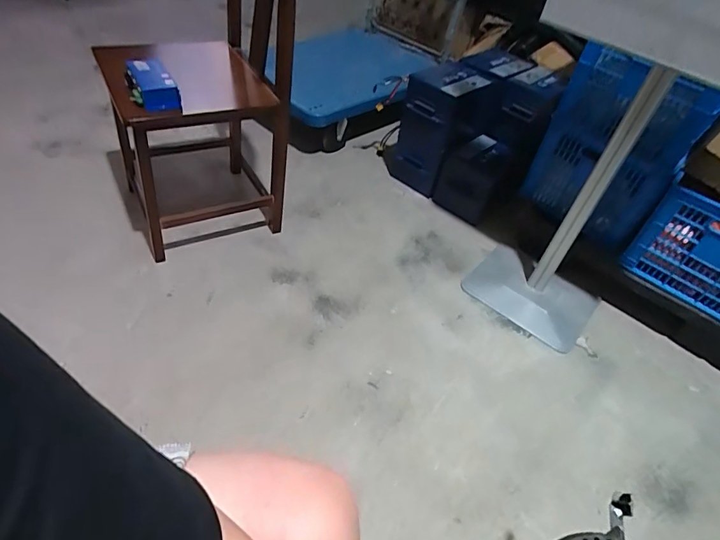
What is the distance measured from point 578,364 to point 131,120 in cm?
119.6

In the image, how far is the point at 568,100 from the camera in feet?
4.05

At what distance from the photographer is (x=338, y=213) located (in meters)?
1.52

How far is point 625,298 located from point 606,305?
5.5 centimetres

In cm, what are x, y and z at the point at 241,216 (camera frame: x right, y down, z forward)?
(-34.5, -15.5, 130.5)

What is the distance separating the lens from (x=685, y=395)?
110.2 cm

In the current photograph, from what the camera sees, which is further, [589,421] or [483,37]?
[483,37]

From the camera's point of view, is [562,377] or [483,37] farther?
[483,37]

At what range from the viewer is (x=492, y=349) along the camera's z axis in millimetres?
1144

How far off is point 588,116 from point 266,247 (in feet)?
3.19

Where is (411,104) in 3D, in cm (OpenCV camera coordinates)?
(17.2, -55.5, 150.1)

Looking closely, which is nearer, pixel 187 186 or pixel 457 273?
pixel 457 273

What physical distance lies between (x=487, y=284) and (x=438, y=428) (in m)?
0.50

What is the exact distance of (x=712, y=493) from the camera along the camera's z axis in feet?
3.12

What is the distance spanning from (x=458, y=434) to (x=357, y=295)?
444 mm

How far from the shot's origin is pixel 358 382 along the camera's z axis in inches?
40.22

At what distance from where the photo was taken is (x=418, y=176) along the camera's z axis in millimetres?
1666

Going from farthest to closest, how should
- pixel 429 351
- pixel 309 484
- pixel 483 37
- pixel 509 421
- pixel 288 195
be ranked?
1. pixel 483 37
2. pixel 288 195
3. pixel 429 351
4. pixel 509 421
5. pixel 309 484

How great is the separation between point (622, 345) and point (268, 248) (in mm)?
1031

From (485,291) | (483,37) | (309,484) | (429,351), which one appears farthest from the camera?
(483,37)

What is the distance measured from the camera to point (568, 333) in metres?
1.21

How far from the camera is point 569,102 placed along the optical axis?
1.23 m

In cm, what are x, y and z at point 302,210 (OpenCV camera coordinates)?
(-19.2, -19.8, 148.5)
